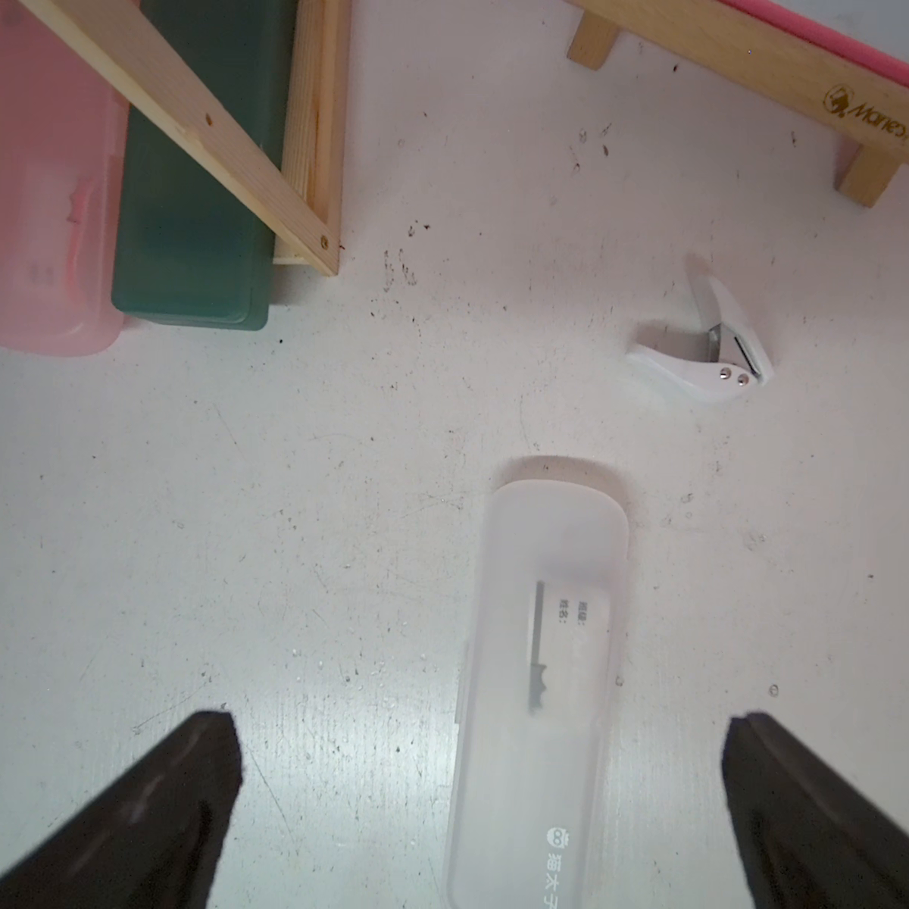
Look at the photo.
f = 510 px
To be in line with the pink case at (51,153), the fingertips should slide 23.2 cm left.
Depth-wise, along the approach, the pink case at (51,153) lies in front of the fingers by 24.0 cm.
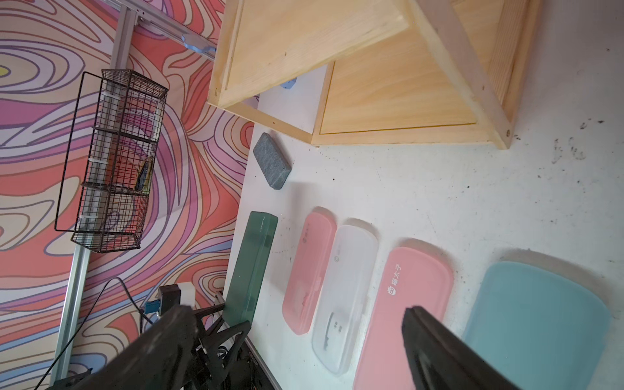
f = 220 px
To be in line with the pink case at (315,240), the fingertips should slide 2.4 cm right.
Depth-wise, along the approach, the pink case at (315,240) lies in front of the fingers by 28.0 cm.
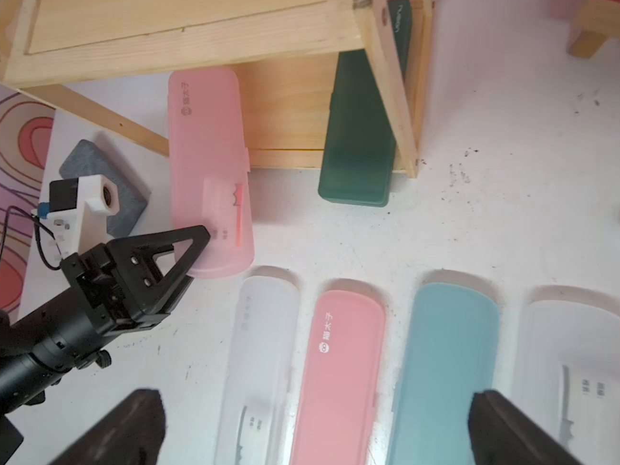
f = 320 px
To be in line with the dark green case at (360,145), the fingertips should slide 3.5 cm right.
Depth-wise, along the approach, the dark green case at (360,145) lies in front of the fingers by 25.5 cm.
